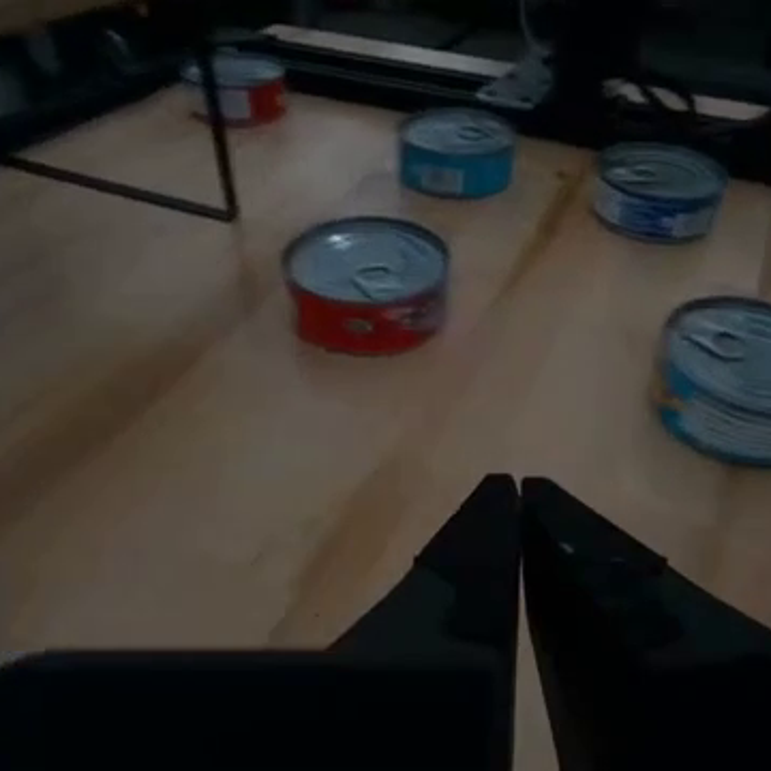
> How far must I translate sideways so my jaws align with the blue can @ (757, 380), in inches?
Right: 4.6 inches
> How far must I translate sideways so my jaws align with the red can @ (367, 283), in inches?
Left: 2.2 inches
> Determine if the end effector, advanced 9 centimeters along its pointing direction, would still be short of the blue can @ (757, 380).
Yes
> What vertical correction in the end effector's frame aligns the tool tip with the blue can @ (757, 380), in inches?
Down: 1.6 inches
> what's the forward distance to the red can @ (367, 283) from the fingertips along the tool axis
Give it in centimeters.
23.8 centimeters
